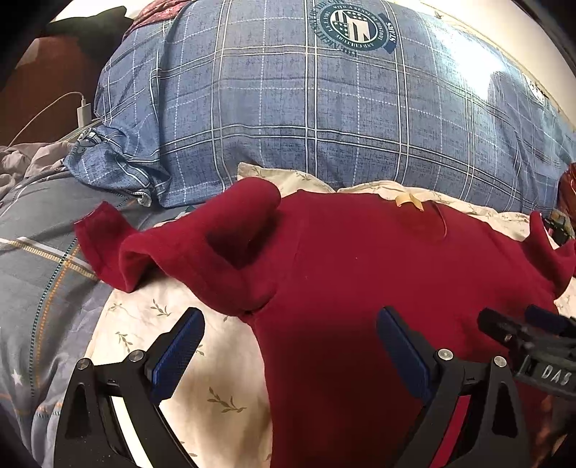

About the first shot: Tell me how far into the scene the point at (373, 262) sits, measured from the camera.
7.5 in or so.
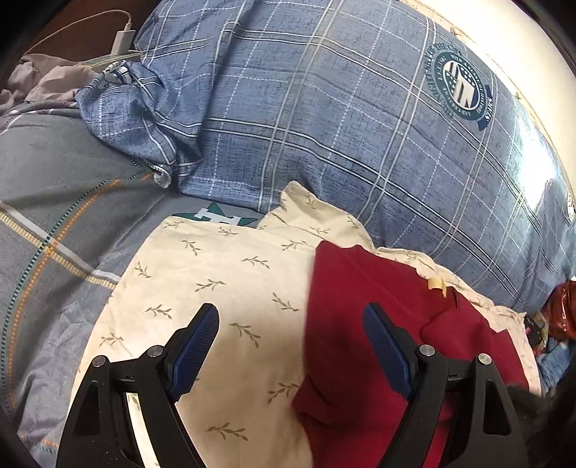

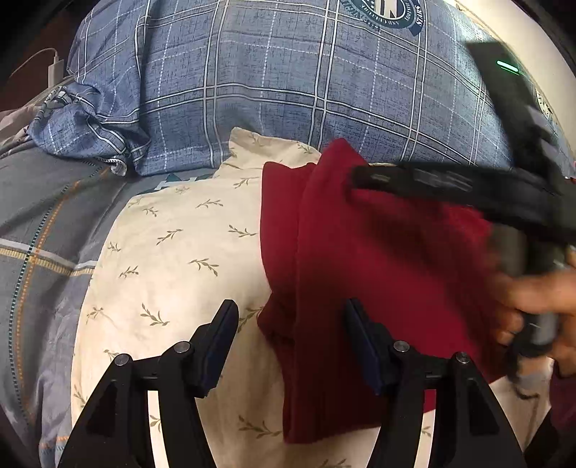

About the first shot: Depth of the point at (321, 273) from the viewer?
I'd say 7.0 in.
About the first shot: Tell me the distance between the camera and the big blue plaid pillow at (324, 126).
Somewhere near 11.7 in.
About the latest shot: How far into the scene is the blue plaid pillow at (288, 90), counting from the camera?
Roughly 9.3 in.
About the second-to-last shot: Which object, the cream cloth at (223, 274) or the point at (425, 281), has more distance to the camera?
It's the point at (425, 281).
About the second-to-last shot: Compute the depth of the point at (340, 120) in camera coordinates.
I'd estimate 9.7 in.
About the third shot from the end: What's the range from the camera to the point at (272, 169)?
Looks like 12.6 in.
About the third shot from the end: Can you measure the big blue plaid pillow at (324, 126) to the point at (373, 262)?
Roughly 8.8 in in a straight line.
